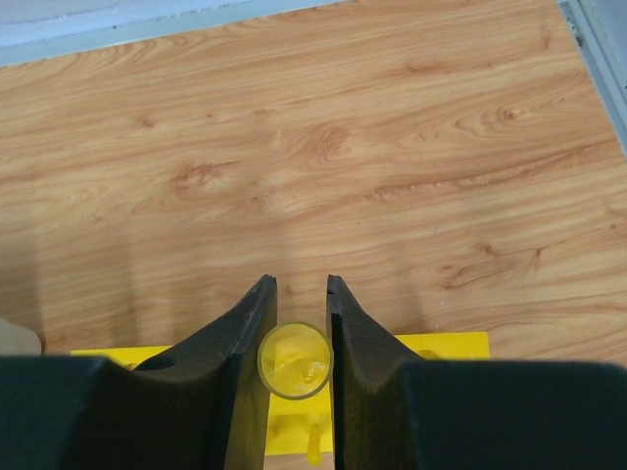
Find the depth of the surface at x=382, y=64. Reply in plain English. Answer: The photo places the surface at x=382, y=64 at a depth of 37.9 centimetres.
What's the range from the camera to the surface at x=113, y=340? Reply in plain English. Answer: Seen from the camera, the surface at x=113, y=340 lies at a depth of 32.3 centimetres.
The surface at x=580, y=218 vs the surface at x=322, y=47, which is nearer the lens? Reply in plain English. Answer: Looking at the surface at x=580, y=218 and the surface at x=322, y=47, what sits nearer the lens is the surface at x=580, y=218.
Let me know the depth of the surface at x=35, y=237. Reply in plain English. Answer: The estimated depth of the surface at x=35, y=237 from the camera is 34.6 centimetres.
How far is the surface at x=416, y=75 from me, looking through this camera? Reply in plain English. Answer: By my estimate, the surface at x=416, y=75 is 37.5 centimetres from the camera.
